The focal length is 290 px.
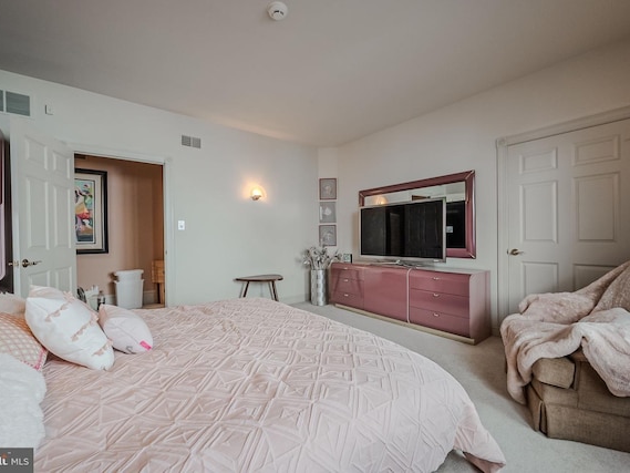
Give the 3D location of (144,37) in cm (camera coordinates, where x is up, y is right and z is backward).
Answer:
(153, -131, -222)

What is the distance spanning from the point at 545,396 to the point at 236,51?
322 centimetres

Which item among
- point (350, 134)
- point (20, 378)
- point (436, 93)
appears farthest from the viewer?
point (350, 134)

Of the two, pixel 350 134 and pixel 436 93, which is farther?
pixel 350 134

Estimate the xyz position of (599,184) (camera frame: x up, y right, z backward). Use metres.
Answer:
(0.46, 2.49, -2.58)

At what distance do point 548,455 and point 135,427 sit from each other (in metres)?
1.92

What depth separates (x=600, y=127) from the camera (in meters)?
2.57

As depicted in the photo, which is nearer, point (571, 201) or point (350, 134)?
point (571, 201)

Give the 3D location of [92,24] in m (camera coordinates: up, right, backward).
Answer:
(1.52, -1.60, -2.07)

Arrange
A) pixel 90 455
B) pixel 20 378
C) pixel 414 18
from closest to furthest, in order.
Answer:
pixel 90 455
pixel 20 378
pixel 414 18

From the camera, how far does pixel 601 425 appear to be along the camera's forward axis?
5.09 ft

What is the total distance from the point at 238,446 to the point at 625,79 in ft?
12.3

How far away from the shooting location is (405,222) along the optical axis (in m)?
3.84

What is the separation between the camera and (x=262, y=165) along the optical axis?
4399 millimetres

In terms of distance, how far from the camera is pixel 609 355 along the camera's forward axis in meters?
1.47

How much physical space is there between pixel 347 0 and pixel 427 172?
238 cm

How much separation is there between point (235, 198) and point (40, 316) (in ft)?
10.3

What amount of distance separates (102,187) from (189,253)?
2.02 metres

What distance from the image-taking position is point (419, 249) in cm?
368

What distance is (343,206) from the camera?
195 inches

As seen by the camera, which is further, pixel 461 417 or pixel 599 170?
pixel 599 170

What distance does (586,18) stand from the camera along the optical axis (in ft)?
7.09

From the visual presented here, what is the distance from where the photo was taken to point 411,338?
10.3 feet
